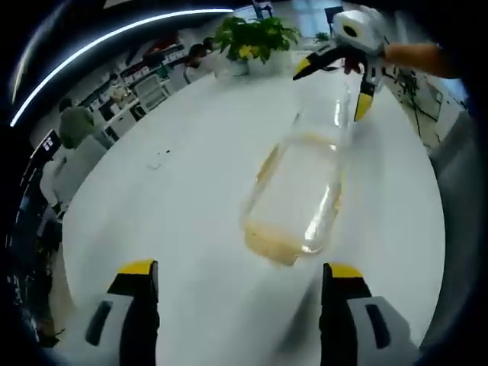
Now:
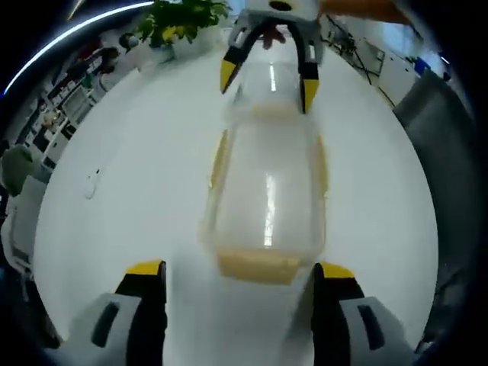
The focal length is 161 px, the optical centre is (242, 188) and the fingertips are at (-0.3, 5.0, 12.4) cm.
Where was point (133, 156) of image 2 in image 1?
[201, 147]
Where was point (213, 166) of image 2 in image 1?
[262, 168]
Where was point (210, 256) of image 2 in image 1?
[242, 234]
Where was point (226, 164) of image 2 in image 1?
[272, 168]
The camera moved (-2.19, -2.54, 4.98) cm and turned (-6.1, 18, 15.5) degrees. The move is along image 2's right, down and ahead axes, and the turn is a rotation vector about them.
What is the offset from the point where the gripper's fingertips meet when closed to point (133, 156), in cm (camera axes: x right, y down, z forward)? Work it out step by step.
Match in image 1: (201, 147)
Lens distortion: too large to triangulate
Estimated depth: about 21.5 cm
Right of the camera: about -17.6 cm
Down from the camera: about -5.2 cm
From the fingertips = (right, down, depth) - fingertips = (-17.6, -5.2, 21.5) - (-0.3, 5.0, 12.4) = (-17.3, -10.2, 9.1) cm
Between the fingers? no
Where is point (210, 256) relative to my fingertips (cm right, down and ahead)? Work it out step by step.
Match in image 1: (242, 234)
Lens distortion: too large to triangulate
Estimated depth: about 13.6 cm
Right of the camera: about -2.9 cm
Down from the camera: about 6.2 cm
From the fingertips = (right, down, depth) - fingertips = (-2.9, 6.2, 13.6) - (-0.3, 5.0, 12.4) = (-2.6, 1.2, 1.2) cm
Between the fingers? maybe
